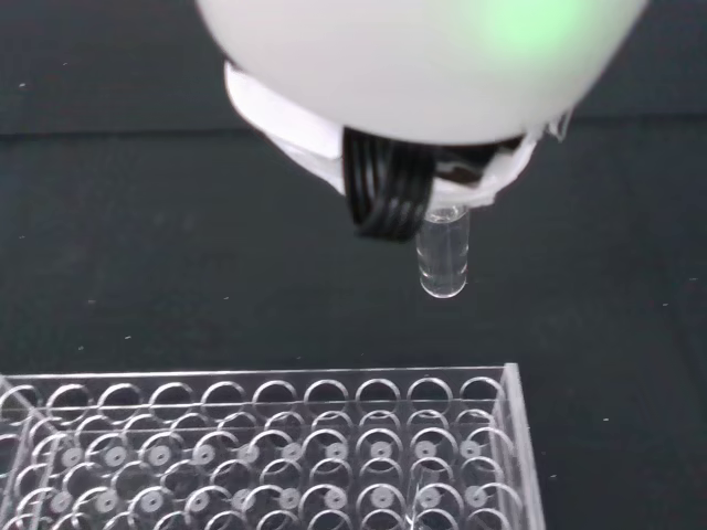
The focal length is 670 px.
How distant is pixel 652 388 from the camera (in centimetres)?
38.6

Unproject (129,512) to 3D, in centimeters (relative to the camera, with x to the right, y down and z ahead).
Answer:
(-11.6, 12.7, 34.9)

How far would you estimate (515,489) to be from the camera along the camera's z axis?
1.137 ft

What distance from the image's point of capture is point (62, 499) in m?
0.354

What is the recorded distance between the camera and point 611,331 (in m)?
0.408

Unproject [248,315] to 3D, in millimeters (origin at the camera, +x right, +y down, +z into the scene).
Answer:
(-68, 31, 424)

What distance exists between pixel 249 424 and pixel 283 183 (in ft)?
0.613

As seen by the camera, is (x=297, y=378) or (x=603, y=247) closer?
(x=297, y=378)

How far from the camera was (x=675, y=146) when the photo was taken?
50.0cm

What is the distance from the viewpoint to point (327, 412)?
380 mm

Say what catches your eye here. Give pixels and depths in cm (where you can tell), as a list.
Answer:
- rack (277, 453): 36.6 cm
- tube (442, 261)

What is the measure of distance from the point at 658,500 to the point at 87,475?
298 mm

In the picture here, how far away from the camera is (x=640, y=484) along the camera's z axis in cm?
35.4

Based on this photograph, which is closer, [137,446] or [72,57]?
[137,446]

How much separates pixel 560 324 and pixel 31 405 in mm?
310

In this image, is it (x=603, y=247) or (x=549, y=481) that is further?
(x=603, y=247)

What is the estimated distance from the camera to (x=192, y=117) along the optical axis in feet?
1.754

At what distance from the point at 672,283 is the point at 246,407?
273mm
